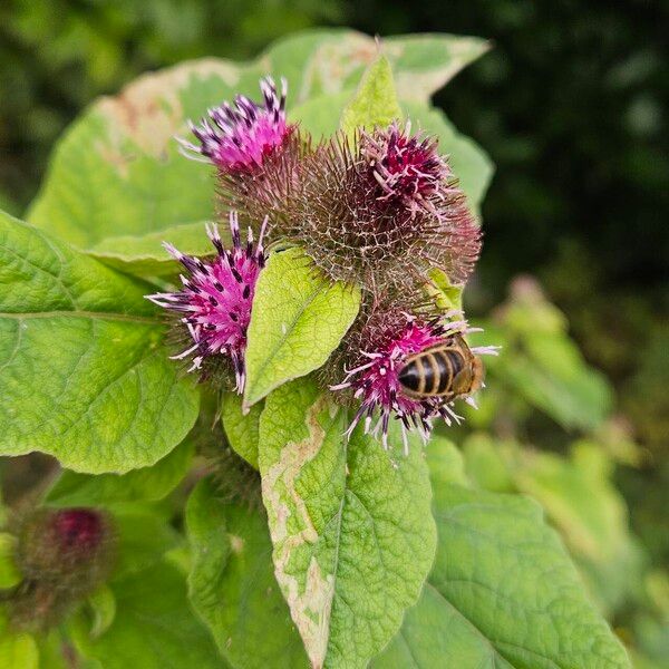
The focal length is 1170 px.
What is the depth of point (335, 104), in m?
0.194
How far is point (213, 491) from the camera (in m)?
0.180
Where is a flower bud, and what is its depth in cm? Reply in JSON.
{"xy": [59, 563], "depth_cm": 18.0}
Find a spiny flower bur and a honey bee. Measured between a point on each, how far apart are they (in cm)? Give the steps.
Spiny flower bur: pixel (381, 212), depth: about 15.6 cm
Honey bee: pixel (442, 371), depth: about 15.2 cm
Difference across the image: about 2.3 cm
Depth difference = 15.6 - 15.2 = 0.4 cm
Total distance = sqrt(difference across the image^2 + depth difference^2) = sqrt(2.3^2 + 0.4^2) = 2.3 cm
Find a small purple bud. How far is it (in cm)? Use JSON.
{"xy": [217, 299], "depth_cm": 15.5}
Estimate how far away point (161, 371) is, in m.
0.167
